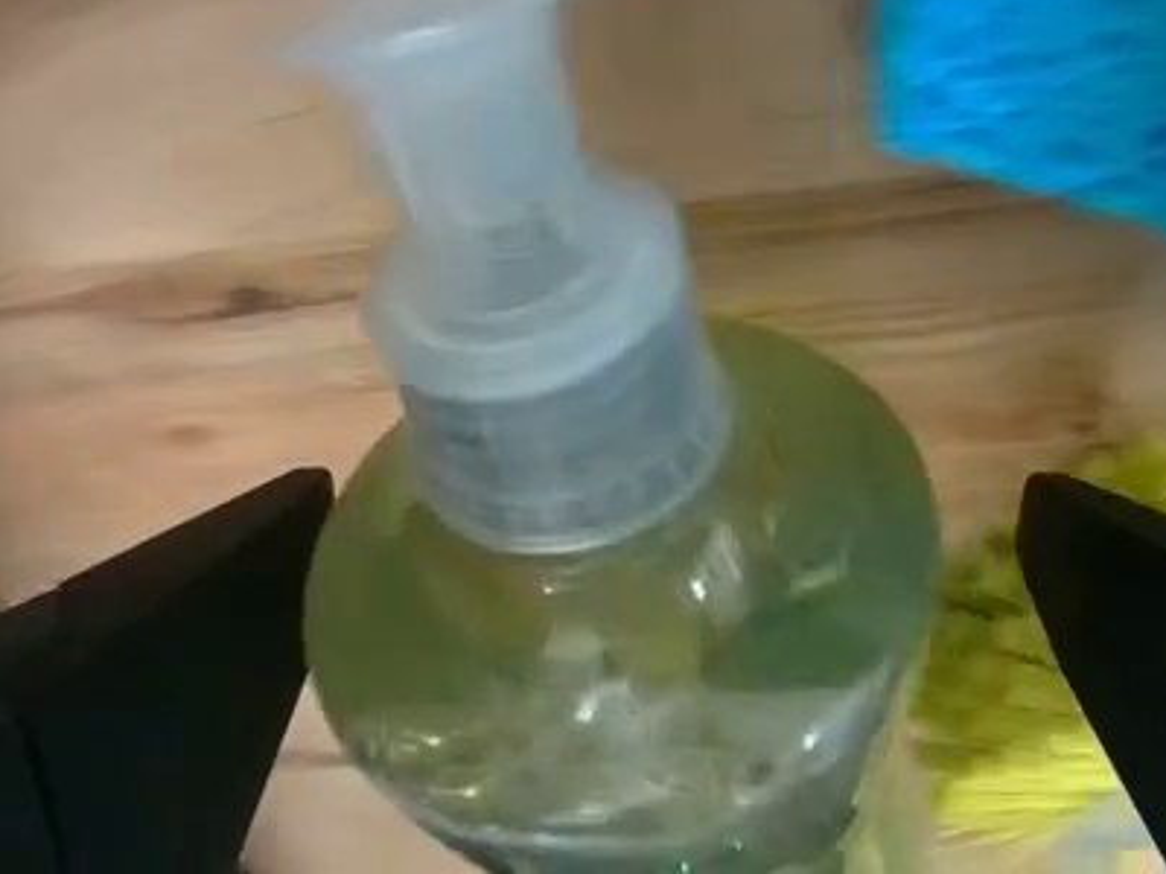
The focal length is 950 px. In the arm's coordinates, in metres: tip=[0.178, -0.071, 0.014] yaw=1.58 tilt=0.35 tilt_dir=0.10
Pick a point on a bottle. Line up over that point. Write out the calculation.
Bottle: pixel (619, 598)
Where the gripper would land: (680, 402)
Gap right in the picture ~ -0.010 m
Gap up in the picture ~ 0.021 m, ignoring height (the point only appears below the landing spot because of the viewpoint)
Picture right, in the arm's axes = (cos(yaw), sin(yaw)) = (cos(1.58), sin(1.58)) = (-0.009, 1.000)
Picture up, in the arm's axes = (-sin(yaw), cos(yaw)) = (-1.000, -0.009)
Move = gap right * picture right + gap up * picture up = -0.010 * (-0.009, 1.000) + 0.021 * (-1.000, -0.009) = (-0.021, -0.010) m
Target = tip + move = (0.178, -0.071) + (-0.021, -0.010) = (0.157, -0.081) m
Distance to move = sqrt((-0.021)**2 + (-0.010)**2) = 0.023 m
Lined up to begin with (within 0.02 m)? 0.023 >= 0.02, so no
